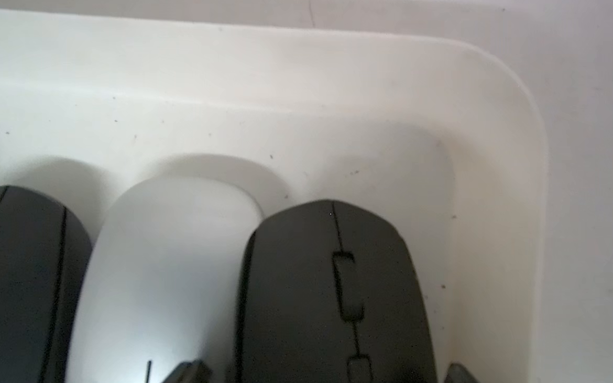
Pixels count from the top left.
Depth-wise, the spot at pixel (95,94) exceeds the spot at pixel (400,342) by 4.6 cm.
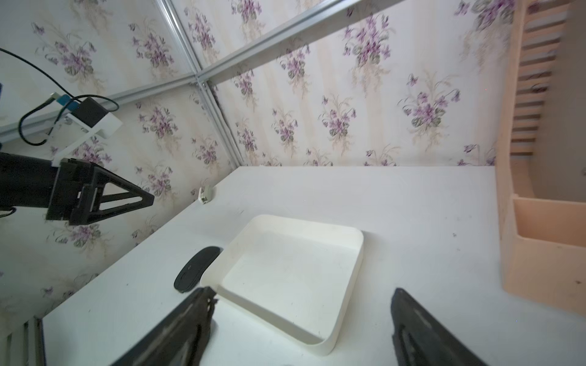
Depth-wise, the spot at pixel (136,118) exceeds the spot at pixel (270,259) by 27.0 cm.
